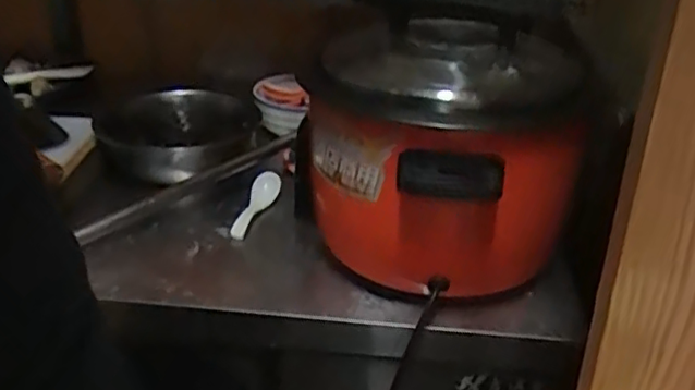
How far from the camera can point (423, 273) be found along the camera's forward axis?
0.75 metres

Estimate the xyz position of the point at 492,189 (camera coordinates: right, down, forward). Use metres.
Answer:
(0.132, -0.005, 0.640)

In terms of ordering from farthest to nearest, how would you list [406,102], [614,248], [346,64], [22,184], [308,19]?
[308,19]
[22,184]
[346,64]
[406,102]
[614,248]

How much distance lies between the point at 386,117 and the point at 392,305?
0.23 meters

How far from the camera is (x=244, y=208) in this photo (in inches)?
37.71

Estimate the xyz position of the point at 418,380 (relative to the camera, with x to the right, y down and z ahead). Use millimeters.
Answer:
(81, 211, 800)

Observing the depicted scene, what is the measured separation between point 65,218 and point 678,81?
754 millimetres

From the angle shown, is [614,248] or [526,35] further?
[526,35]

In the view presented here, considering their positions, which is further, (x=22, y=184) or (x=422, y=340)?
(x=22, y=184)

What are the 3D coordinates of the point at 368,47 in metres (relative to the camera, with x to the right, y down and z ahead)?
(0.024, -0.164, 0.780)

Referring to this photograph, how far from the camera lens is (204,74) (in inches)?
53.05

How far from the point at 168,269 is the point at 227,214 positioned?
13.2 centimetres

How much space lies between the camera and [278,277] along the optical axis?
82.6 centimetres

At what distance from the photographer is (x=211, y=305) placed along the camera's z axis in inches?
30.39

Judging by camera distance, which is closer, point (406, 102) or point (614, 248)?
point (614, 248)

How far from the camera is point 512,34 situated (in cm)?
78.6

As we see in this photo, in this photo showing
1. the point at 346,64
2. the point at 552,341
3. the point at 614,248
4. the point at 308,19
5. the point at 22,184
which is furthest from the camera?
the point at 308,19

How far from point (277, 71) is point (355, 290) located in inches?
19.68

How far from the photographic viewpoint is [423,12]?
0.79 m

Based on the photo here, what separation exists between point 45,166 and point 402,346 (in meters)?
0.53

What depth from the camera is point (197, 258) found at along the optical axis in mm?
864

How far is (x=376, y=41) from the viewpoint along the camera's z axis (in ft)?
2.52

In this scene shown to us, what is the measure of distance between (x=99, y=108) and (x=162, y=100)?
5.05 inches
